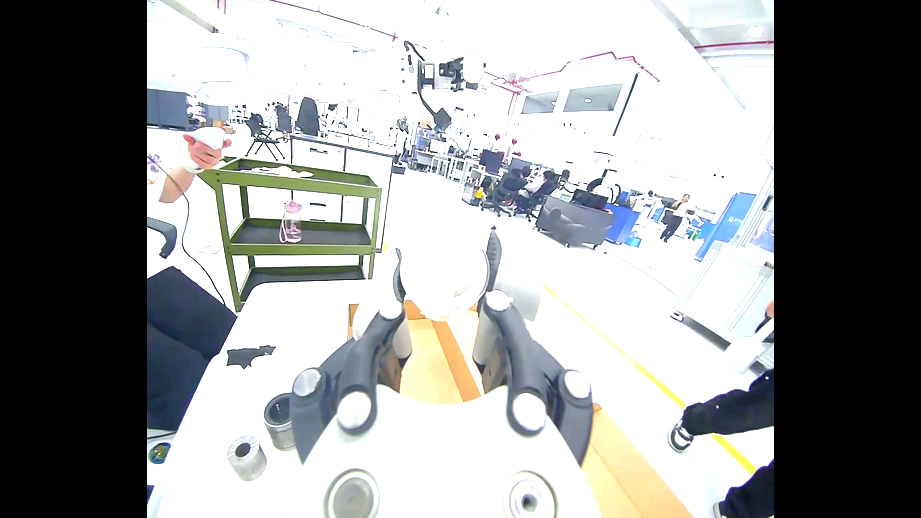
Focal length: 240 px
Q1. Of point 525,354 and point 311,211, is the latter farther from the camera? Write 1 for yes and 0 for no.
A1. 1

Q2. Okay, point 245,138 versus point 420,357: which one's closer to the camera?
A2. Point 420,357.

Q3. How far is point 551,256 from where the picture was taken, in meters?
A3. About 2.73 m.

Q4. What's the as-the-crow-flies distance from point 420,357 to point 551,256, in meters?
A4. About 2.53 m.

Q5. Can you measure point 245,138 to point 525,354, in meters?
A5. About 6.43 m.

